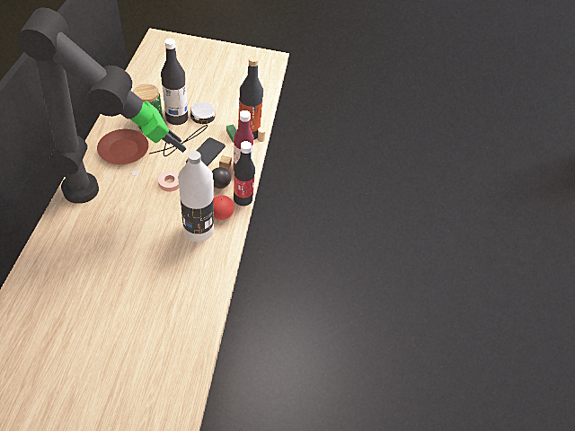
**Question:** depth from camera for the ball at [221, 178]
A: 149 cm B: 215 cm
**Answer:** A: 149 cm

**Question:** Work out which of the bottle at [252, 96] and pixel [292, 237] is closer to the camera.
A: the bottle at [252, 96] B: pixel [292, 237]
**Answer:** A: the bottle at [252, 96]

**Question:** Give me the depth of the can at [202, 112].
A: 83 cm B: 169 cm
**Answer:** B: 169 cm

